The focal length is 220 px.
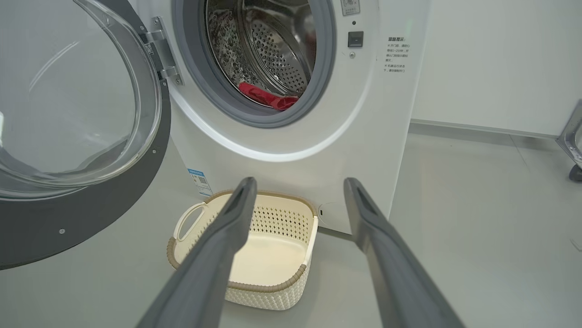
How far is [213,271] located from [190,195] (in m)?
0.773

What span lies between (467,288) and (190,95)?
720 mm

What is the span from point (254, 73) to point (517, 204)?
0.878 metres

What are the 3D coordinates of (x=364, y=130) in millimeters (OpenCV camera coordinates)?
(122, -55, 371)

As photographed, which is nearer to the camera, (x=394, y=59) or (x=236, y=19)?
(x=394, y=59)

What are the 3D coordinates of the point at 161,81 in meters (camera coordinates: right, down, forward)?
(-0.265, -0.167, 0.452)

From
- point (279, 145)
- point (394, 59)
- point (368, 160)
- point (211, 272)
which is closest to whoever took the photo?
point (211, 272)

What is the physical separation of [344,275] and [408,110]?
36.7 centimetres

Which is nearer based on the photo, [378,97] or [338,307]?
[378,97]

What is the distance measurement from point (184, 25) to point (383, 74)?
1.210 ft

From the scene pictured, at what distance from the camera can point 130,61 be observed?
0.391m

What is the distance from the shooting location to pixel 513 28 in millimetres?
621

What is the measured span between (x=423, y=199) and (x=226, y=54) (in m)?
0.725

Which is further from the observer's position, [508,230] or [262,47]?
[262,47]

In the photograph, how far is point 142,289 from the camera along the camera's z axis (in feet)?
1.656

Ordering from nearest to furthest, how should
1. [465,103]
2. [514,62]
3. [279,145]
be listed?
[279,145] → [514,62] → [465,103]

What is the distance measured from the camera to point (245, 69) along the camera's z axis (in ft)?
2.383

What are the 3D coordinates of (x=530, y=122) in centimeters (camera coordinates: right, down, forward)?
(83.8, -14.1, 74.2)

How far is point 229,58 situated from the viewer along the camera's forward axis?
2.218ft

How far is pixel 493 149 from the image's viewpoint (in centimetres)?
80.9

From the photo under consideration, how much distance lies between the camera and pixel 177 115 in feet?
1.745

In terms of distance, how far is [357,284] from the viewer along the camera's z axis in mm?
471

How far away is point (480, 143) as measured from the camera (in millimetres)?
842
